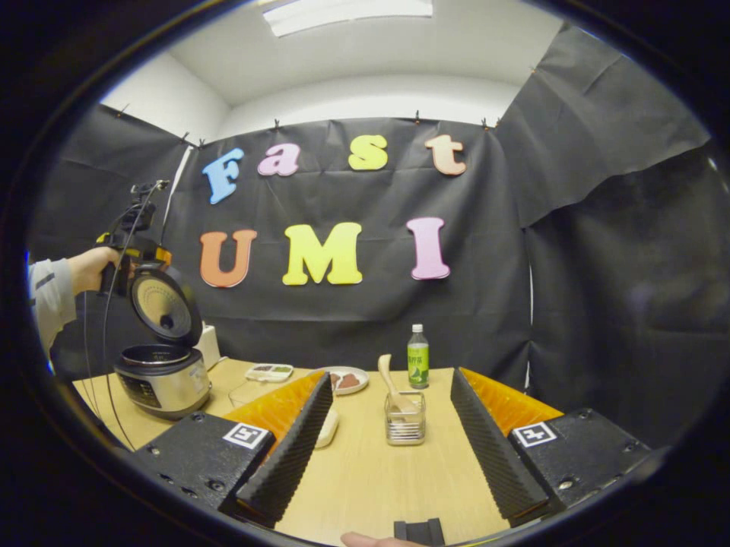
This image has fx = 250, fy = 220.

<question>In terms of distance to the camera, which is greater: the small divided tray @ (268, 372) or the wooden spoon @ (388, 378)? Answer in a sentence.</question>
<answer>Of the small divided tray @ (268, 372) and the wooden spoon @ (388, 378), the camera is farther from the small divided tray.</answer>
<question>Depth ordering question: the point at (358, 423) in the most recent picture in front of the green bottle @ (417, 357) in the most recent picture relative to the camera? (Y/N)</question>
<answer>Y</answer>
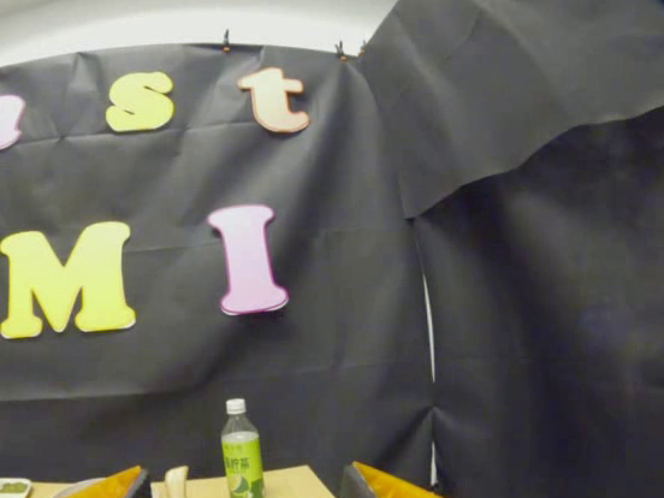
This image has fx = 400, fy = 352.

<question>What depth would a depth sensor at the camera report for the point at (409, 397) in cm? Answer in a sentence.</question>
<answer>Looking through the camera, the point at (409, 397) is about 88.7 centimeters away.</answer>
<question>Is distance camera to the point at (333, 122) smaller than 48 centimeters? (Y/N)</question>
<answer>N</answer>
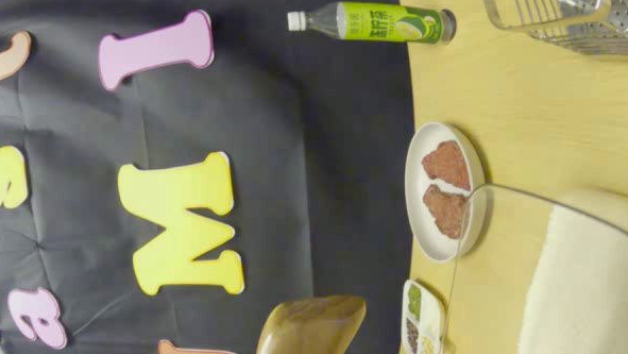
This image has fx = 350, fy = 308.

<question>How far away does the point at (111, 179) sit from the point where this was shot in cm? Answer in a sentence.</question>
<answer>From where the picture was taken, the point at (111, 179) is about 68.6 centimeters away.</answer>
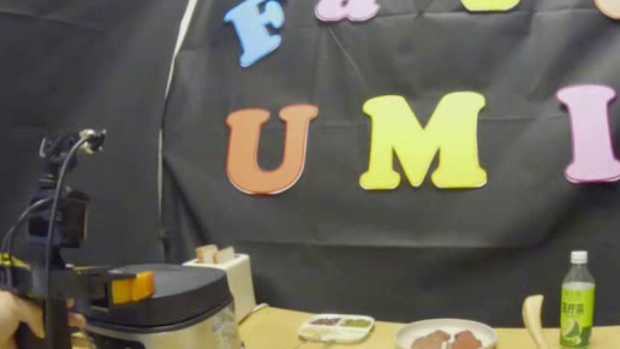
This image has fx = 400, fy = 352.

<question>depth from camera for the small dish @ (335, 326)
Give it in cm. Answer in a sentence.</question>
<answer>The estimated depth of the small dish @ (335, 326) from the camera is 77.4 centimeters.</answer>
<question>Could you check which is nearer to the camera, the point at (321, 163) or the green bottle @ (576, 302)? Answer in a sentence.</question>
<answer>The point at (321, 163) and the green bottle @ (576, 302) differ in depth, and the closer of them is the green bottle @ (576, 302).</answer>
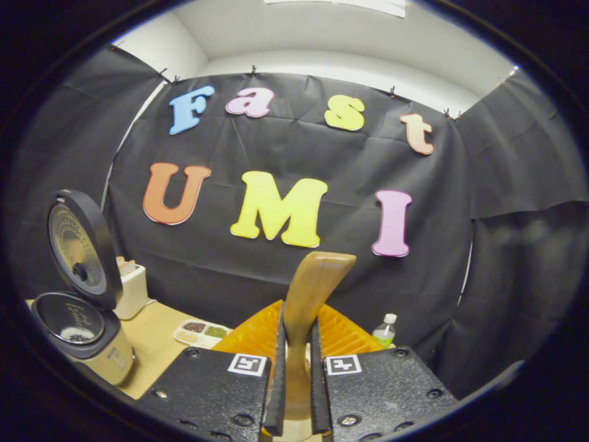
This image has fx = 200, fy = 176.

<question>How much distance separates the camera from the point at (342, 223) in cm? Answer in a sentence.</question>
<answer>From the lens, the point at (342, 223) is about 71.0 centimeters away.</answer>
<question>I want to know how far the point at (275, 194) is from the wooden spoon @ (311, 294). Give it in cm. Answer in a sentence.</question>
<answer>The estimated distance from the wooden spoon @ (311, 294) to the point at (275, 194) is 65.0 centimeters.</answer>
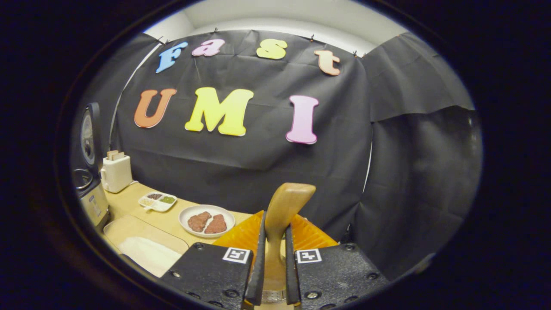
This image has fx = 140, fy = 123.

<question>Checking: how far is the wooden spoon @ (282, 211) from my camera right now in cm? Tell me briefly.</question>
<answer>The camera depth at the wooden spoon @ (282, 211) is 9.7 centimeters.</answer>
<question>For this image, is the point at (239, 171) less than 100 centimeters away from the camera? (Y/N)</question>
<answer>Y</answer>
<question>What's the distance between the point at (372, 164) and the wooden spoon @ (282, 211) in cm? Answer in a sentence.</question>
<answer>The direct distance between the point at (372, 164) and the wooden spoon @ (282, 211) works out to 76.0 centimeters.</answer>
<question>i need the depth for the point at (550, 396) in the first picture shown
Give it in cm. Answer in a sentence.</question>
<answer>The camera depth at the point at (550, 396) in the first picture shown is 62.8 centimeters.</answer>
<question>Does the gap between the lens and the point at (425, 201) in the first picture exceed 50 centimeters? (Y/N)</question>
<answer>Y</answer>
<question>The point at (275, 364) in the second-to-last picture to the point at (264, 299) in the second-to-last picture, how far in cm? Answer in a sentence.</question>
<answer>The 3D distance between the point at (275, 364) in the second-to-last picture and the point at (264, 299) in the second-to-last picture comes to 67.8 centimeters.</answer>
